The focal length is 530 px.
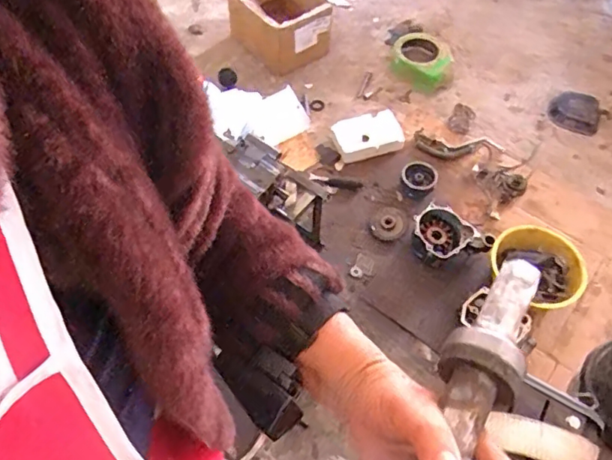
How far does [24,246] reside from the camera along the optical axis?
0.18 m

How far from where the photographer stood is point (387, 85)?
206.1 cm

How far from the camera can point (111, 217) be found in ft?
0.64

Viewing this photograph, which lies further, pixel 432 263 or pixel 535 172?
pixel 535 172

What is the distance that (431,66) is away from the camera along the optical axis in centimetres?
211.7

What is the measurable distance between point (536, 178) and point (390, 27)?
900mm

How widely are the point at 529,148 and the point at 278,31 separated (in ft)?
3.38

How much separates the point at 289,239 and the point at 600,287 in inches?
55.05

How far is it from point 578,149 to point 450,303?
878 mm

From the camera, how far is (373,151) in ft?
6.01

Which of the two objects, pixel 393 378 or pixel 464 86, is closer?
pixel 393 378

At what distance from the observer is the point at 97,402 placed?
0.702 feet

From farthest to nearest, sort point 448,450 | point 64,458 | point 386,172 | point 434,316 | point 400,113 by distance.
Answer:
1. point 400,113
2. point 386,172
3. point 434,316
4. point 448,450
5. point 64,458

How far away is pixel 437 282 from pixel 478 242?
165 mm

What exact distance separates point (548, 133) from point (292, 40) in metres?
1.04

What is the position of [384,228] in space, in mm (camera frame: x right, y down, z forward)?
(241, -5, 1637)

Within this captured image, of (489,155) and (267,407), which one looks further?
(489,155)

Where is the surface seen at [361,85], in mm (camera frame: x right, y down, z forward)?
(216, -568, 2092)

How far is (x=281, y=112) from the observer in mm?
1722

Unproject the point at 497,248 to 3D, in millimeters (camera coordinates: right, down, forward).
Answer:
(554, 52, 1543)

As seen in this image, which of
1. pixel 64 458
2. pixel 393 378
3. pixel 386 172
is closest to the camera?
pixel 64 458

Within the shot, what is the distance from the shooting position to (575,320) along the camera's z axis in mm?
1536

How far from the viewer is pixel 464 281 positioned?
5.111 feet
